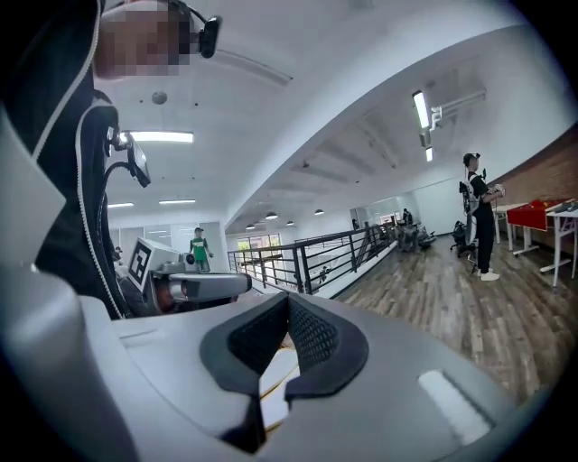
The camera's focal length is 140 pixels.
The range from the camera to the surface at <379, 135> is 116 inches.
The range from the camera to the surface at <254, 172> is 110 inches.
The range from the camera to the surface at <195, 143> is 100 inches.
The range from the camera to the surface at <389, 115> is 87 inches.
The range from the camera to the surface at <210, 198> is 205 inches.
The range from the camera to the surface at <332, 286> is 92 inches.
